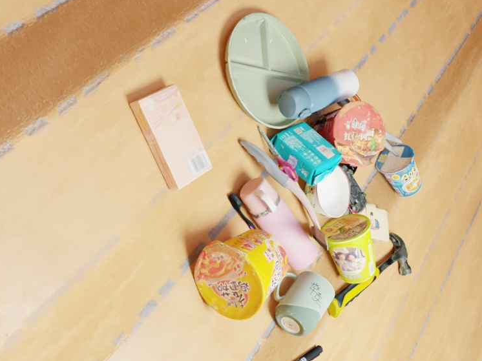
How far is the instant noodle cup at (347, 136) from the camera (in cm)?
126.4
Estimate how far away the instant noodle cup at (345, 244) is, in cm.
128.2
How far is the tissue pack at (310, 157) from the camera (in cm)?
118.0
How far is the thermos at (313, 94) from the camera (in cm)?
121.8
